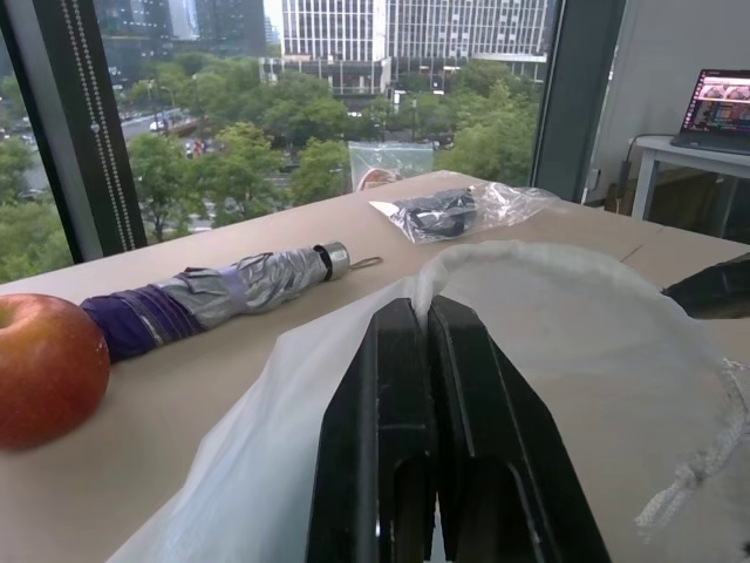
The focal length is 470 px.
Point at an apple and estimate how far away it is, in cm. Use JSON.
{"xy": [53, 346], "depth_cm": 23.9}
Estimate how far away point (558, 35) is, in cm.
125.2
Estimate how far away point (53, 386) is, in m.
0.24
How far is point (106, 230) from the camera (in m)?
0.93
